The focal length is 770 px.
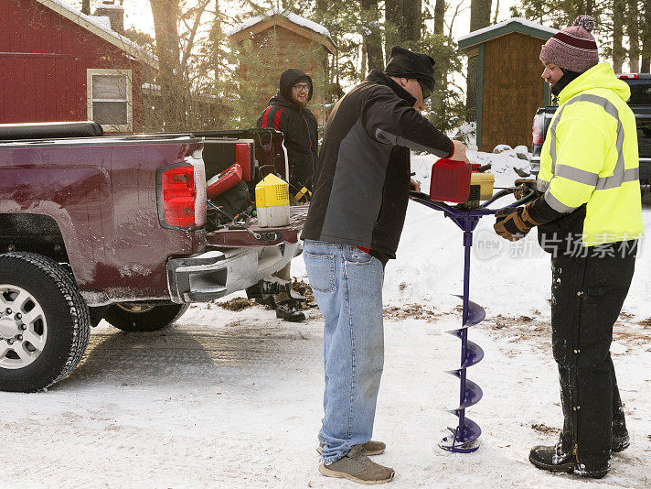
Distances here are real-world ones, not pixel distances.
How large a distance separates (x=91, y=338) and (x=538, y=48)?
14774mm

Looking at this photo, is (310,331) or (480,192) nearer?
(480,192)

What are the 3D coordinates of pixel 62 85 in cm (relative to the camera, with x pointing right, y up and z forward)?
(-706, 426, 2065)

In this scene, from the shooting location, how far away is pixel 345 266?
3.59 metres

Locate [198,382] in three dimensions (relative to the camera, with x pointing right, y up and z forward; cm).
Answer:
(-87, -95, 531)

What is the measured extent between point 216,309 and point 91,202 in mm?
2815

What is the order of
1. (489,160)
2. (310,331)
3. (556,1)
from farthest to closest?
(556,1) > (489,160) > (310,331)

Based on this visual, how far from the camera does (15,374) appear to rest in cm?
500

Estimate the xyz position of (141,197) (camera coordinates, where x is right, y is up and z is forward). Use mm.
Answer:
(-1159, 296, 4841)

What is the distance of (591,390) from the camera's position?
144 inches

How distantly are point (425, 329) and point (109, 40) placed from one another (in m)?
16.7

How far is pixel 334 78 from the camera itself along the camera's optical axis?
1963cm

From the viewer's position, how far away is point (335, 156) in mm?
3562

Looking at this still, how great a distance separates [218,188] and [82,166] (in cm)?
113

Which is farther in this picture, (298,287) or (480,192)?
(298,287)

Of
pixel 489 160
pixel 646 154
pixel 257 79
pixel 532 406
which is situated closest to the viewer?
pixel 532 406

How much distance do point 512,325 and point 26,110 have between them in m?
17.2

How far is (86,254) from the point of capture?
4975 millimetres

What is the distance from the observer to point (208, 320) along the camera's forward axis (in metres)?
7.08

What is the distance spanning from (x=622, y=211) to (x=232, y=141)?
3341mm

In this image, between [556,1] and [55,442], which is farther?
[556,1]

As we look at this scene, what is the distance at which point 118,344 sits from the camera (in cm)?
635

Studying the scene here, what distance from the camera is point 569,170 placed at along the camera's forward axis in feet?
11.3
